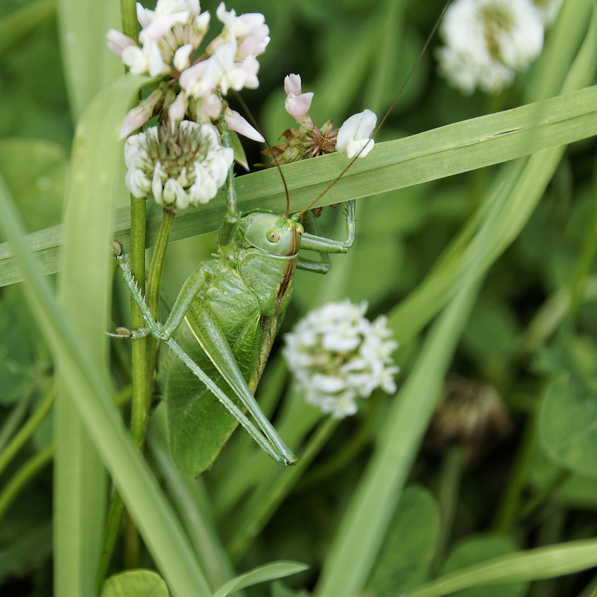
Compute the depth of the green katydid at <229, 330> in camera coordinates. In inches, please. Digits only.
5.3
